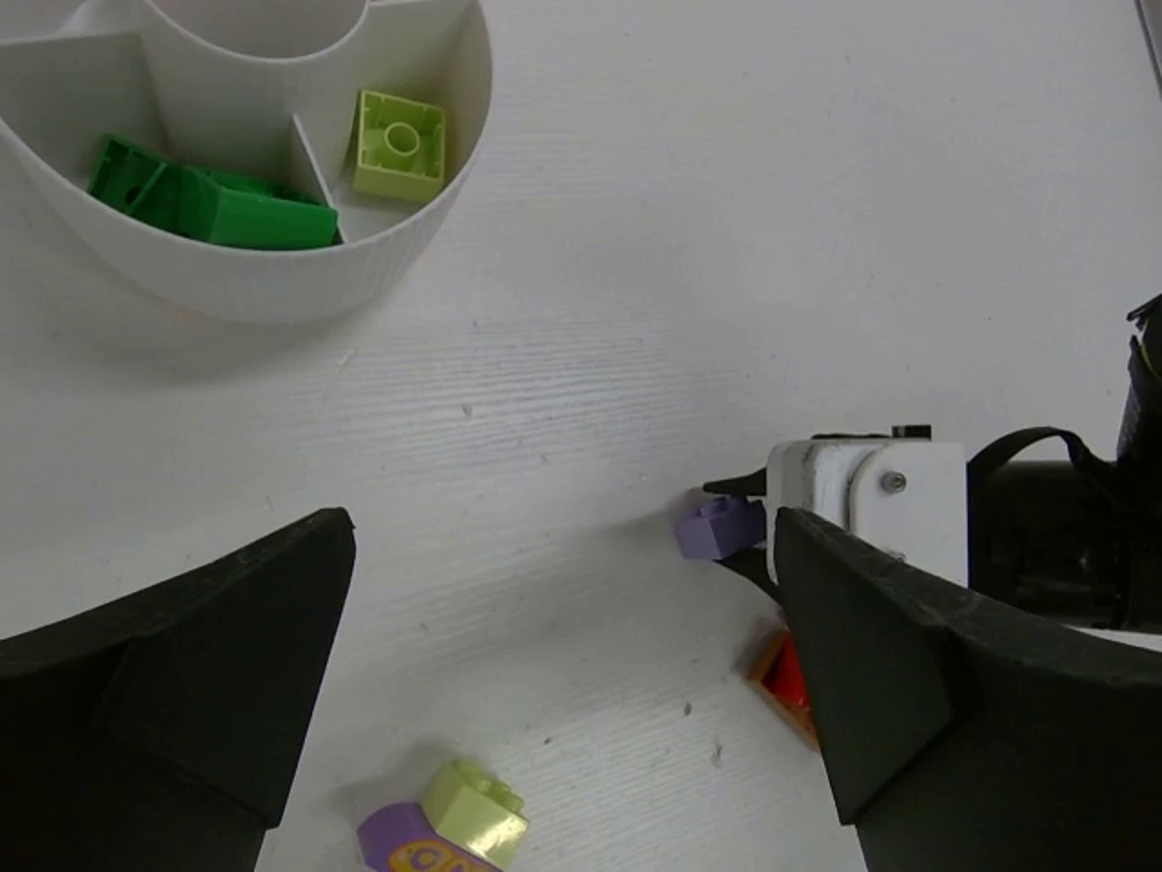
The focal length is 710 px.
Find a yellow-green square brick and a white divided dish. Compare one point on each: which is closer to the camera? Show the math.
Yellow-green square brick: pixel (469, 807), depth ≈ 25.9 cm
White divided dish: pixel (236, 86), depth ≈ 19.1 cm
Depths: 19.1 < 25.9
Closer to the camera: white divided dish
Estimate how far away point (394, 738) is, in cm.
28.2
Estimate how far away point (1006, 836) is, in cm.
7.1
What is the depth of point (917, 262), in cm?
44.1
